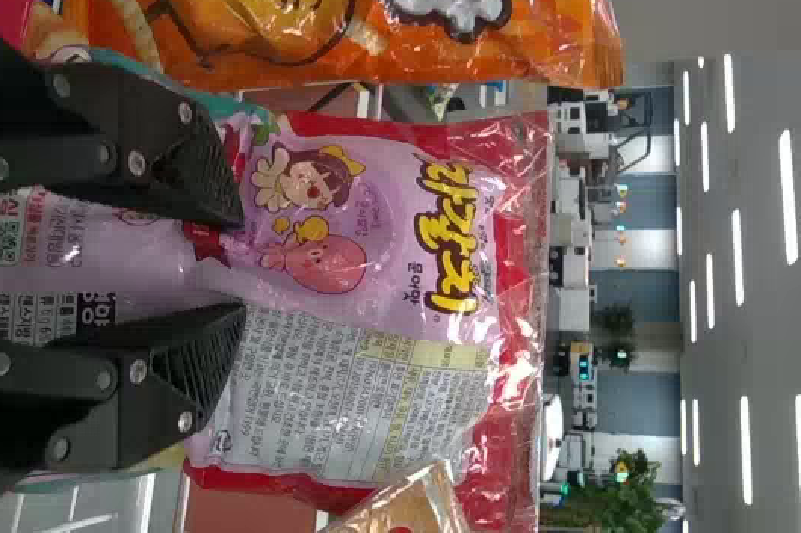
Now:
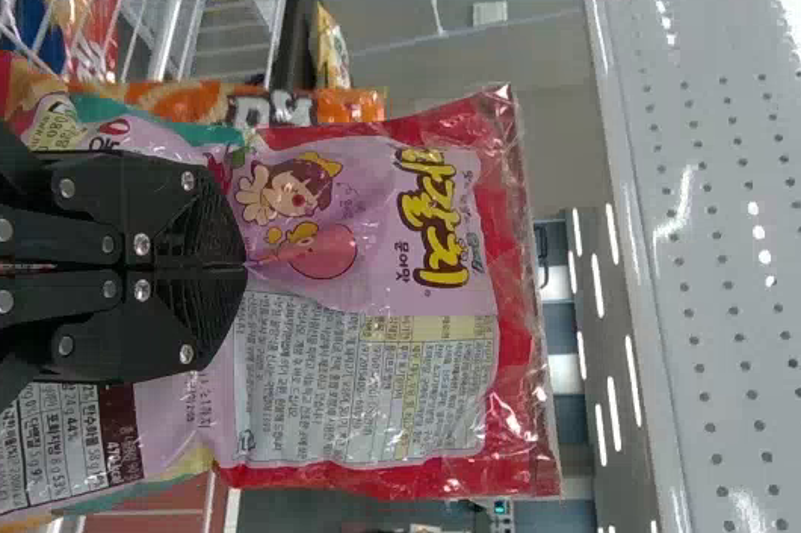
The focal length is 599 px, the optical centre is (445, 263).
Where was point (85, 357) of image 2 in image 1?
on the gripper
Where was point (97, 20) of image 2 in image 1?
out of view
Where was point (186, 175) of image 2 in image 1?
moved
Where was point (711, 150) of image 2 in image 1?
out of view
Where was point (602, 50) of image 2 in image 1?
out of view
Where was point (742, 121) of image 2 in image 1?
out of view
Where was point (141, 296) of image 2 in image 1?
moved
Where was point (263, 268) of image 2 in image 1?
moved
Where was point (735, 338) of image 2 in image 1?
out of view
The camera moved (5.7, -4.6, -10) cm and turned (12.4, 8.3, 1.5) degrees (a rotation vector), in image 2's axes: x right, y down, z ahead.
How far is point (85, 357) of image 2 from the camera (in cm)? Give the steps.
Match in image 1: it moves with the camera, so can't triangulate
Depth ≈ 11.5 cm
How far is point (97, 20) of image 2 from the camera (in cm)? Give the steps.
Match in image 1: out of view, so can't triangulate
Depth ≈ 43.0 cm
